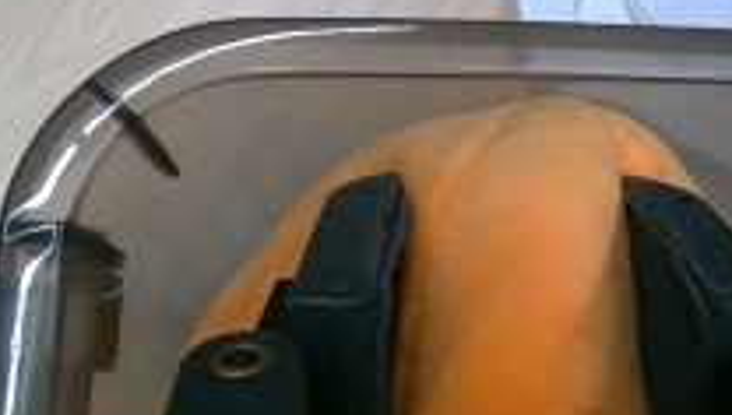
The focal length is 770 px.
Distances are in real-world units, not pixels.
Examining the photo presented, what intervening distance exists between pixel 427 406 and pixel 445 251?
0.064ft

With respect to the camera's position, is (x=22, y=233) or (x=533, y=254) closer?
(x=533, y=254)

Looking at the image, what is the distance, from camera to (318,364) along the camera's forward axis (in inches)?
3.06

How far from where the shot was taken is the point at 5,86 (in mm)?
268

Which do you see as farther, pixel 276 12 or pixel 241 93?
pixel 276 12

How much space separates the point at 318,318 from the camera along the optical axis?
0.077m

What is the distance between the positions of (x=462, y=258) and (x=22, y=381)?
0.200 feet

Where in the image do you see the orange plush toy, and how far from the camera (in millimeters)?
(529, 364), 87 millimeters

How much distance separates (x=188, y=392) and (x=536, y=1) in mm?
230

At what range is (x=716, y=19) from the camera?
0.887 ft

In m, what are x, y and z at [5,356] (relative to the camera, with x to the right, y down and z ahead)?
(-0.052, 0.022, 0.116)

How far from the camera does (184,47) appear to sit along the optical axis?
0.114 meters

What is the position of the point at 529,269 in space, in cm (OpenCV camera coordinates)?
(2.0, 0.7, 9.1)

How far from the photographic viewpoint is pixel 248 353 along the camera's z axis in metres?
0.074

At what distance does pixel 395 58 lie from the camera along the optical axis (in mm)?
117

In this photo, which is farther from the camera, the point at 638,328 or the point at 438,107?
the point at 438,107

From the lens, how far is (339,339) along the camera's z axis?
0.077 m
